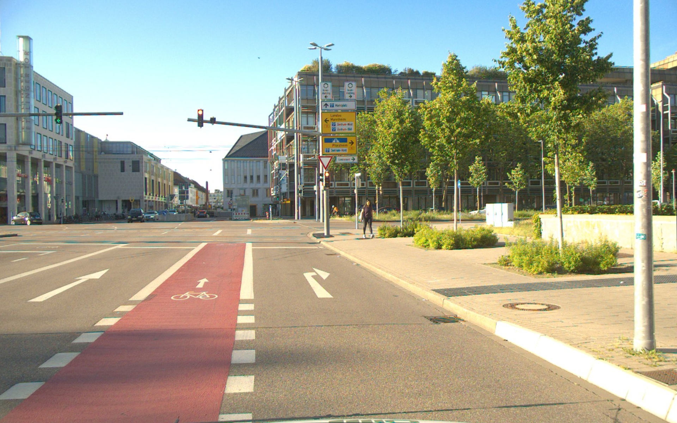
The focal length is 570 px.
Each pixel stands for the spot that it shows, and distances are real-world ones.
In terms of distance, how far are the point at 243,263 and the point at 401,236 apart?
11012 millimetres

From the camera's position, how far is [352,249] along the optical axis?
796 inches

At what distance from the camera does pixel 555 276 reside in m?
11.3

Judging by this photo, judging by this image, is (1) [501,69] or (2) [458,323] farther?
(1) [501,69]

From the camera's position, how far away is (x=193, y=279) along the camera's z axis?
12439mm

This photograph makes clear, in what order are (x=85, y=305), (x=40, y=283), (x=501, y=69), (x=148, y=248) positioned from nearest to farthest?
(x=85, y=305), (x=40, y=283), (x=501, y=69), (x=148, y=248)

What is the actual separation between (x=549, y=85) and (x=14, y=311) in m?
11.2

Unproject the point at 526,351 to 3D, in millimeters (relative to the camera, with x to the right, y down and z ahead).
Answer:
(2002, 1506, 6244)

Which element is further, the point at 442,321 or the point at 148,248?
the point at 148,248

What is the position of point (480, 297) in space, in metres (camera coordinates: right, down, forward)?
(2.15, 1.35, 9.01)

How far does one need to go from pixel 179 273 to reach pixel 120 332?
649 cm

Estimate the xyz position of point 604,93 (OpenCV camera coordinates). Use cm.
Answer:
(594, -248, 1296)

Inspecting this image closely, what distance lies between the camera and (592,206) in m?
21.6

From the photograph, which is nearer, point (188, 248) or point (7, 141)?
point (188, 248)

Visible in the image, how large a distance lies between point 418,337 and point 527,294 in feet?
9.90

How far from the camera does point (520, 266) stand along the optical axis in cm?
1297

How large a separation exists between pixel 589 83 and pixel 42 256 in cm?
1630

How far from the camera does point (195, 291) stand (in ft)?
34.7

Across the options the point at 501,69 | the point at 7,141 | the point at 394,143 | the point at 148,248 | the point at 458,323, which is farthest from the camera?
the point at 7,141

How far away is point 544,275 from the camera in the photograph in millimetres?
11880

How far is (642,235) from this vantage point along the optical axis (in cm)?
537

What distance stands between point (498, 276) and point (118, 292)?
24.1 ft

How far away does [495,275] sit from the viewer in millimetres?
11874
